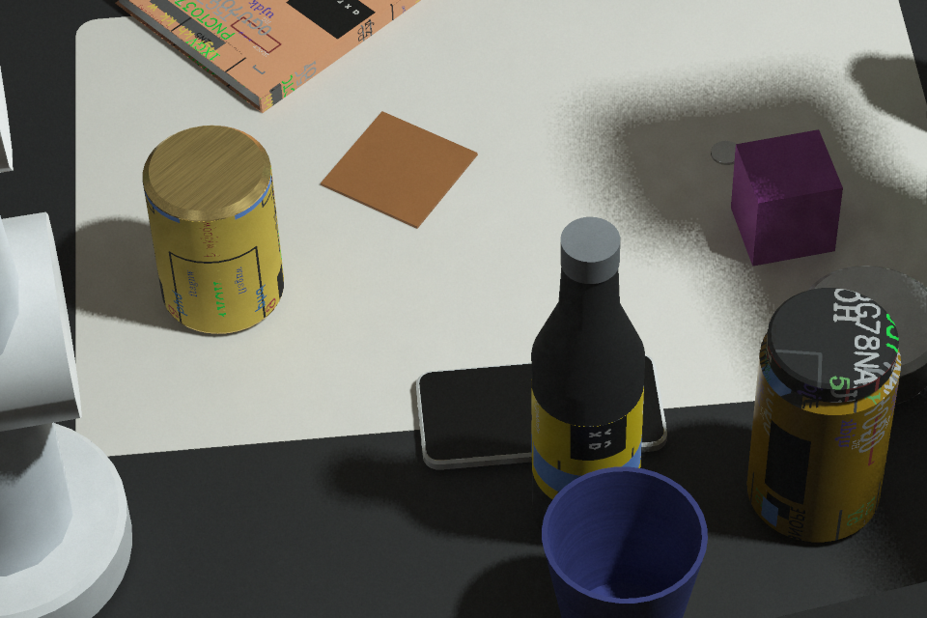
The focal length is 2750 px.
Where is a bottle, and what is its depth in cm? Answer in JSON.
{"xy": [585, 369], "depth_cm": 142.1}
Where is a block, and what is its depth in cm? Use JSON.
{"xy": [786, 197], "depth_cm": 162.4}
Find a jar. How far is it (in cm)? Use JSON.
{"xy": [823, 414], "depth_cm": 144.1}
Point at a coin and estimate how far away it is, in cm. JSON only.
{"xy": [723, 153], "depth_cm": 172.2}
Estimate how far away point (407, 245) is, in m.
1.682
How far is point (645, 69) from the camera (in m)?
1.773
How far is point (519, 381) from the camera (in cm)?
160.3
